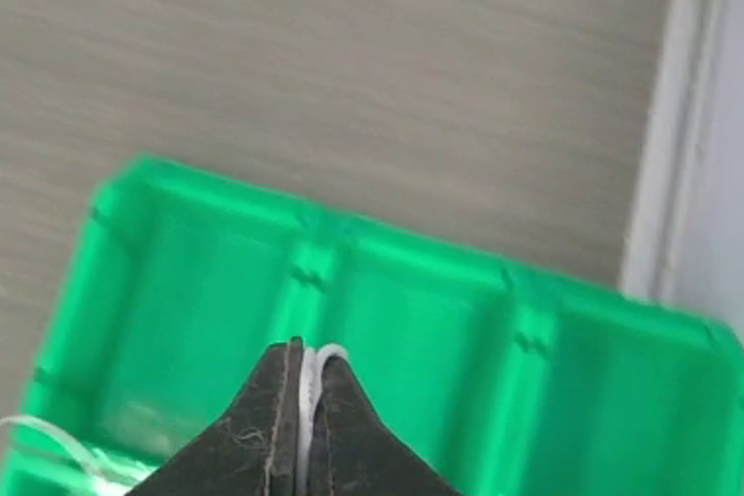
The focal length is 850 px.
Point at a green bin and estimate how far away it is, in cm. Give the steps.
Position in the image: (569, 396)
Endpoints: (49, 332), (728, 330)
Size in pixels = √((728 − 49)² + (332 − 330)²) = 679 px
True size ≈ 37.8 cm
Depth = focal length × true size / size in pixels = 850 × 37.8 / 679 = 47.3 cm
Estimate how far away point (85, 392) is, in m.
0.486
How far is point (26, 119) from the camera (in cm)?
55.0
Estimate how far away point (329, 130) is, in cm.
55.7
